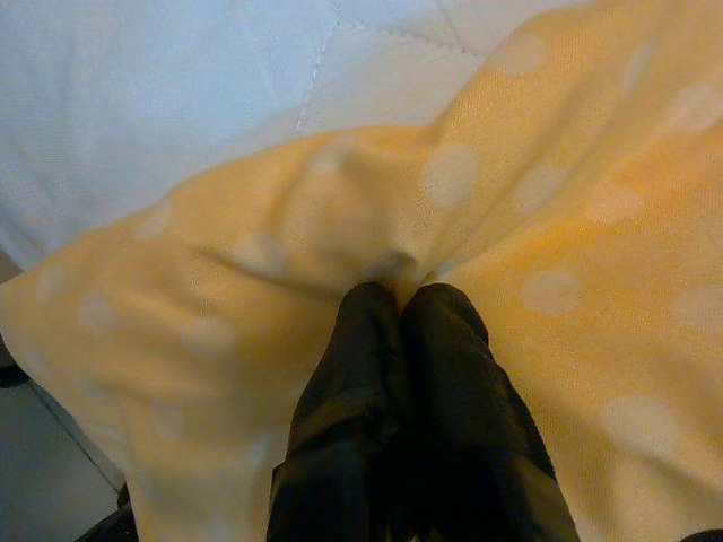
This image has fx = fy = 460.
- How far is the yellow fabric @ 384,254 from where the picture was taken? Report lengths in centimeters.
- 8.7 cm.
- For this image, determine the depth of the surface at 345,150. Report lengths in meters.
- 0.089 m.
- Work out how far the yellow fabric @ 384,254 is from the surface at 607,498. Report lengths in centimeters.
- 6.5 cm.
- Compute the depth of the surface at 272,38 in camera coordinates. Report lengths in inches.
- 4.2 in.
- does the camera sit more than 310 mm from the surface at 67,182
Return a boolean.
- False
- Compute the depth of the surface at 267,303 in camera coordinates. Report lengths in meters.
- 0.095 m.
